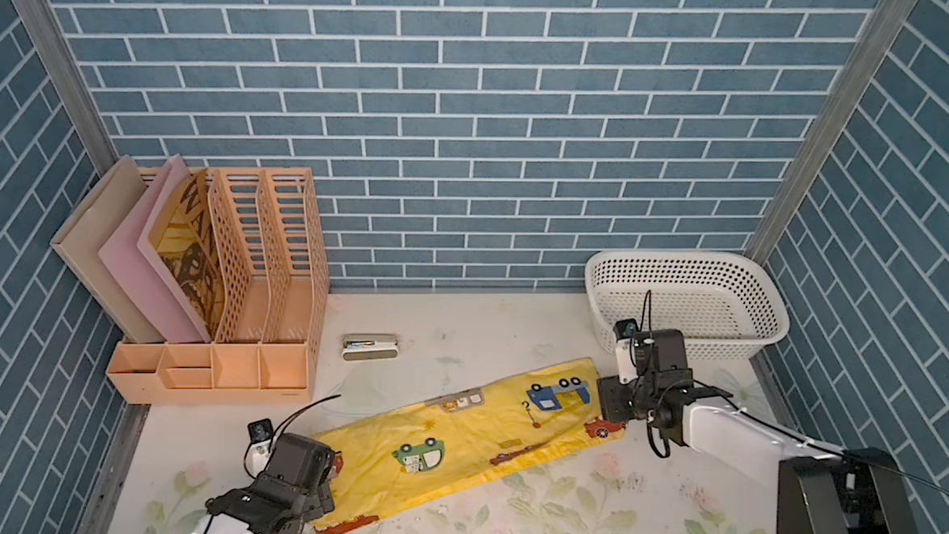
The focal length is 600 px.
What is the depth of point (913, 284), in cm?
82.8
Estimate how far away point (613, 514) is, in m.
0.932
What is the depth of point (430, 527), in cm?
91.2
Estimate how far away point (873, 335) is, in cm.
89.7
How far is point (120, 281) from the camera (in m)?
0.921
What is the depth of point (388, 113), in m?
0.971
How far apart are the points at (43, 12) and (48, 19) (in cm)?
1.0
